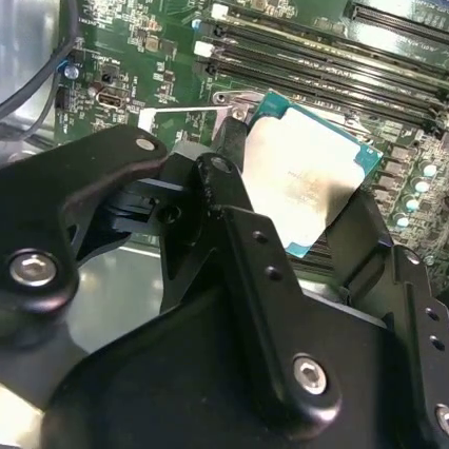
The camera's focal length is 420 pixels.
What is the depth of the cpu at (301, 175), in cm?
14.8
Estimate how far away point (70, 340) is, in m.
0.064
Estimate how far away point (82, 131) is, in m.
0.264
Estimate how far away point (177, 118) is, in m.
0.259
